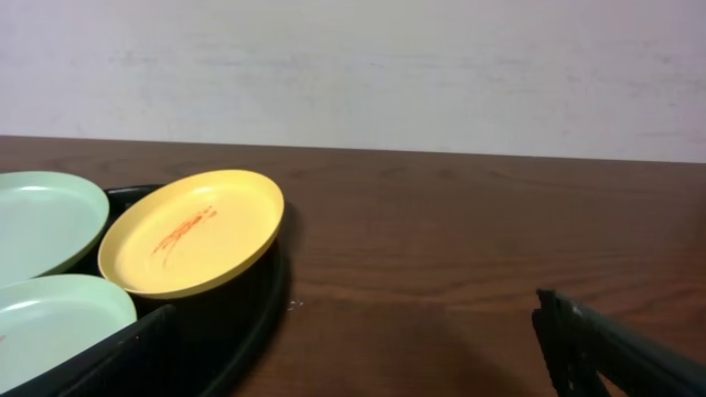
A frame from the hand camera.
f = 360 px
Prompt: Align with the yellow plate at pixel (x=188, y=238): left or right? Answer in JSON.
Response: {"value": "left"}

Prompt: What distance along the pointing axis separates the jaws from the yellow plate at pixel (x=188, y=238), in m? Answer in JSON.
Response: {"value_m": 0.247}

